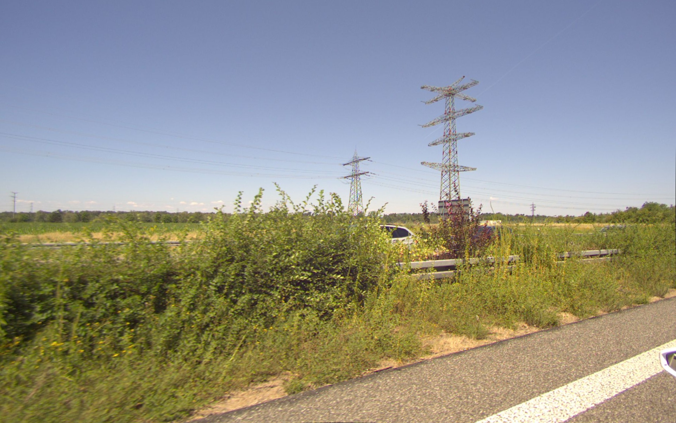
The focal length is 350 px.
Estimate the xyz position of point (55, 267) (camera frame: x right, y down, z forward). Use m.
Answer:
(-2.61, 0.47, 3.18)

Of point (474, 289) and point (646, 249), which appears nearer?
point (474, 289)

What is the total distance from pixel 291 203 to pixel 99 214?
2262mm

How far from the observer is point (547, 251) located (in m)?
6.94

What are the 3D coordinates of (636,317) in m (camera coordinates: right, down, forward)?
(4.45, 1.50, 5.22)

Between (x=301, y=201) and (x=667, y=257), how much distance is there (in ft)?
34.0

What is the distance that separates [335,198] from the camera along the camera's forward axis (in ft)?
15.9

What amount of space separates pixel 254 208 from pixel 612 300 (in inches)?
235

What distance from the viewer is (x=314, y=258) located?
4.40 meters

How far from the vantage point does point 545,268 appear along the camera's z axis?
6.55 m

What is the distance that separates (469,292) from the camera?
5.73m

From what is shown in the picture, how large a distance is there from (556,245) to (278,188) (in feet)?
22.4

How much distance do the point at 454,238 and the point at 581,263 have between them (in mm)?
2960

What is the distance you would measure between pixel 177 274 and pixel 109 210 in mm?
1371

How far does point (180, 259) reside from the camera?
387 centimetres

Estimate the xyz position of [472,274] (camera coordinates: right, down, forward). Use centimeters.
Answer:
(214, 94, 563)

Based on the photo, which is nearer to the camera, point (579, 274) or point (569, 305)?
point (569, 305)

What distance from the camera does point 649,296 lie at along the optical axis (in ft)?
22.5

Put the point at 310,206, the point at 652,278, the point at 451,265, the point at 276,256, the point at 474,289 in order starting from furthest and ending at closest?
the point at 652,278
the point at 451,265
the point at 474,289
the point at 310,206
the point at 276,256

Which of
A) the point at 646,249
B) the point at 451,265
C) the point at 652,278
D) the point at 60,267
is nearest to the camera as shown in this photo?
the point at 60,267

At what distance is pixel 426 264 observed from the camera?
5327 mm

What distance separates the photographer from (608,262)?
7.62 meters

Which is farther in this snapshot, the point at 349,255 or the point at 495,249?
the point at 495,249
